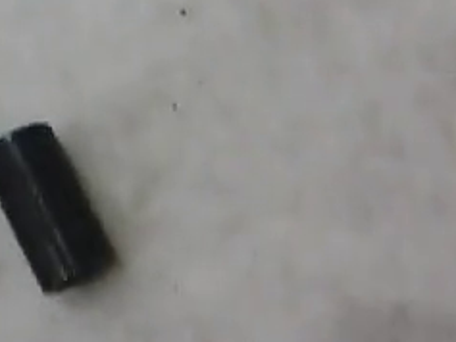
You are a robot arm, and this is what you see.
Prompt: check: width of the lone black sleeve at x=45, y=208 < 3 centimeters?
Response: yes

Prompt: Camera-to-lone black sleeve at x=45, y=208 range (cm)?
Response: 21.9 centimeters

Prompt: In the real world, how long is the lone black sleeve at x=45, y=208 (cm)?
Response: 4.0 centimeters

